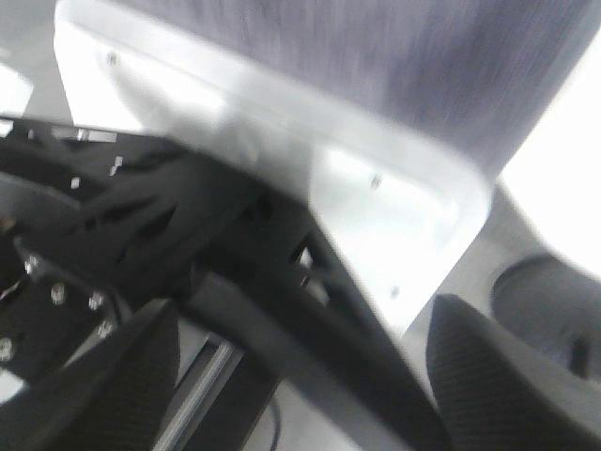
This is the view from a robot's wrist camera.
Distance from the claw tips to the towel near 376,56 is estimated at 8.9 centimeters.
